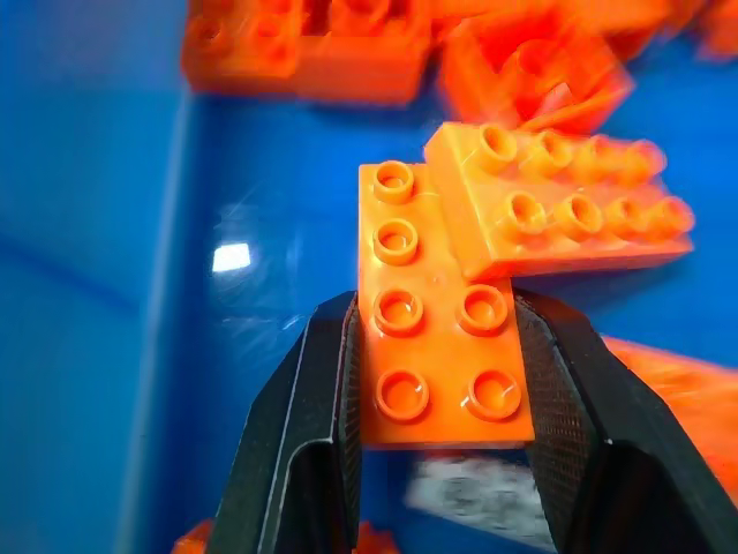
distance camera to point [290, 376] - 7.2 centimeters
lens-to-point [612, 489] distance - 6.2 centimeters
camera range to the flat orange brick at [432, 346] - 8.9 centimeters
